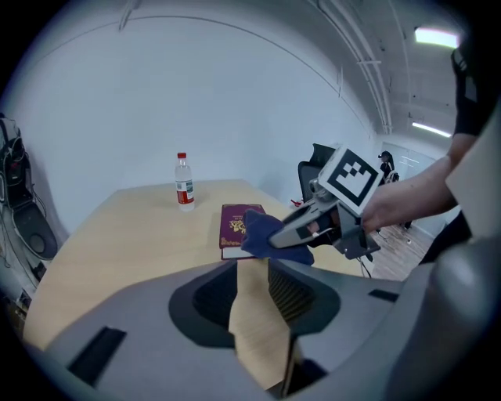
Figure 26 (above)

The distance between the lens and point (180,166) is 0.387m.
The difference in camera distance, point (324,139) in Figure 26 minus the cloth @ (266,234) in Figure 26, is 1.236m.
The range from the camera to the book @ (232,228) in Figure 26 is 0.329m.
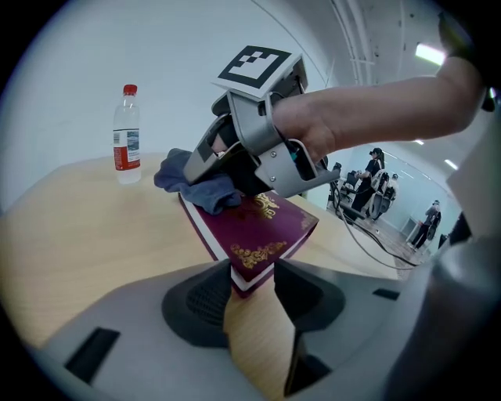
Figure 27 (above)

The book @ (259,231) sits 0.129m from the camera.
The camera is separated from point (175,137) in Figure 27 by 0.591m.
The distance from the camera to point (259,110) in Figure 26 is 0.890m.
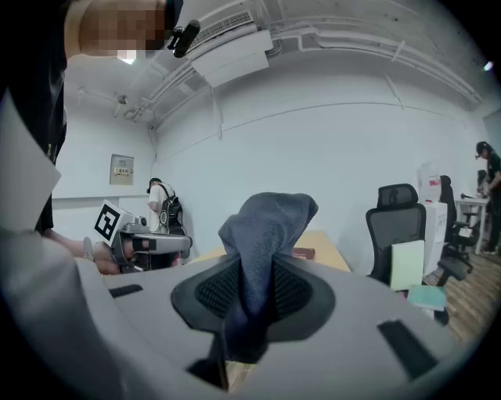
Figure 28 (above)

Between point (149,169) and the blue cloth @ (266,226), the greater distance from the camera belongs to point (149,169).
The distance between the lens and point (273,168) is 1.319m.
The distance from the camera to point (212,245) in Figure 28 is 1.597m.
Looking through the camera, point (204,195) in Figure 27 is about 0.144m away.
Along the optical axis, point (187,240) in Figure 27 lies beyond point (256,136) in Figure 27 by 0.040m.
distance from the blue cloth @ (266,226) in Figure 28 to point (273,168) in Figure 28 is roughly 1.286m
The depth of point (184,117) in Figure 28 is 1.828m.
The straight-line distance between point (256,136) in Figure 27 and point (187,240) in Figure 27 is 0.148m.
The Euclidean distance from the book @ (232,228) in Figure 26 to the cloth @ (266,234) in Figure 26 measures 0.160m.
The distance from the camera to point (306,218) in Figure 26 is 0.155m.
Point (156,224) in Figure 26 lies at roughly 0.350m from the camera.
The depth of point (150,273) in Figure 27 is 0.087m.
